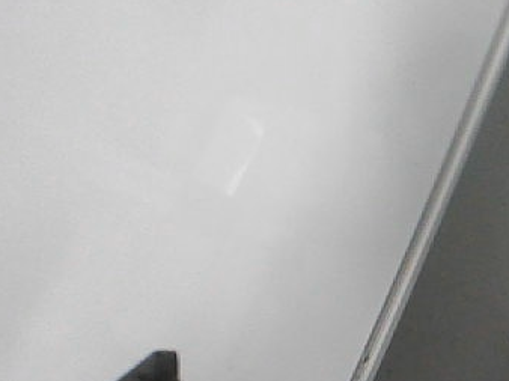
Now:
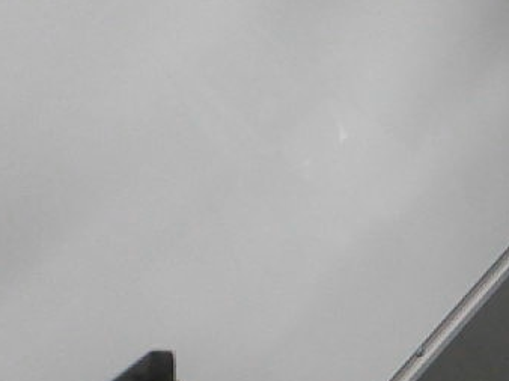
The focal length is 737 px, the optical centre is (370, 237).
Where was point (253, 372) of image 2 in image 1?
out of view
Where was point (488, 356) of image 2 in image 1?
[472, 291]
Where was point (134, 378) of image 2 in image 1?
on the gripper
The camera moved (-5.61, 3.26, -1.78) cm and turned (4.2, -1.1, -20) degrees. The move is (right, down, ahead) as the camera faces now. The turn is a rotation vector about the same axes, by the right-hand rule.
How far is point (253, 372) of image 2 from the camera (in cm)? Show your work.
In image 1: out of view, so can't triangulate
Estimated depth ≈ 36.9 cm
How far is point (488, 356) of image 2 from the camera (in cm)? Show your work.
In image 1: (472, 291)
Lens distortion: small
With the camera's turn undone = (472, 291) rotated by (-4.2, 1.1, 20) degrees = (453, 379)
Shift in x = 453 − 488 = -35 px
Pixels from centre = 453 − 370 = 83 px
Depth = (focal length × move right − pixels from centre × move ahead) / shift = (737 × (-5.61) − 83 × (-1.78)) / (-35) = (-4134.57 − (-147.74)) / (-35) = -3986.83 / (-35) = 113.9 cm
